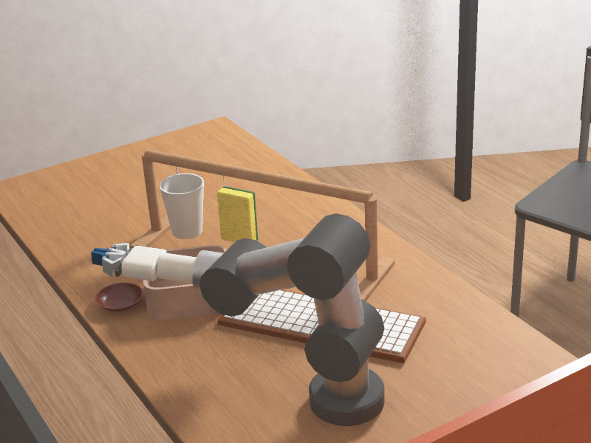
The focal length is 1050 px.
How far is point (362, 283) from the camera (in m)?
2.017
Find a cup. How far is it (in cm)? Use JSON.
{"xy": [184, 204], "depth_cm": 207.8}
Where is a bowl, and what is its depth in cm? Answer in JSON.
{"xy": [119, 296], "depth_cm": 203.3}
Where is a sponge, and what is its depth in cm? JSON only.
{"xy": [237, 214], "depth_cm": 208.0}
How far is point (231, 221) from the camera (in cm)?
209.6
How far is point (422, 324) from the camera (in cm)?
189.0
